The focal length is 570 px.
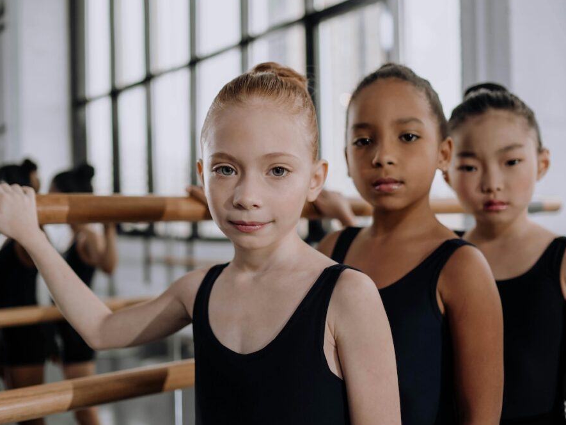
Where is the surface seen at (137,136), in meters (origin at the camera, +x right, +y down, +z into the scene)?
(-1.42, -0.74, 5.53)

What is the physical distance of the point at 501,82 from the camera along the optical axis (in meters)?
1.72

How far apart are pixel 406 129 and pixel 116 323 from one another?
50 cm

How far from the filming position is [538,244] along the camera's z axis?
0.95 meters

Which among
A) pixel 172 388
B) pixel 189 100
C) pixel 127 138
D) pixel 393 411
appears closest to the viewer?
pixel 393 411

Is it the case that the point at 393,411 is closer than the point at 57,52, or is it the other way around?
the point at 393,411

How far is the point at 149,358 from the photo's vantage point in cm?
399

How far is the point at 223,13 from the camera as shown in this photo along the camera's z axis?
4367 mm

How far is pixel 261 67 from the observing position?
875mm

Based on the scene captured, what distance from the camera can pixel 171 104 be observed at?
16.4 feet

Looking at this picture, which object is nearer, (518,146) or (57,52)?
(518,146)

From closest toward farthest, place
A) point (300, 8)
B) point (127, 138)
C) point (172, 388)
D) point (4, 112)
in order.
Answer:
point (172, 388) → point (300, 8) → point (127, 138) → point (4, 112)

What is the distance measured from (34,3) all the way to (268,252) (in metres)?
6.55

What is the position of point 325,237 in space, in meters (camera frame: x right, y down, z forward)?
(0.08, 0.04, 1.04)

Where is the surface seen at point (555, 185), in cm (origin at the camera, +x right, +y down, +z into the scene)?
(82, -8, 170)

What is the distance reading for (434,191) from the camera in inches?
103

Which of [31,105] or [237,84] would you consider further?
[31,105]

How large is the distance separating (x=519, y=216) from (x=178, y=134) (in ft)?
13.6

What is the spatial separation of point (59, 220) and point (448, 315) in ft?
1.82

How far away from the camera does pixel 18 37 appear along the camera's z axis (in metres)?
6.17

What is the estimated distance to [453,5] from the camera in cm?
253

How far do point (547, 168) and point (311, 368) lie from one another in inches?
25.4

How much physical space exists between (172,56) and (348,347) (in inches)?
187
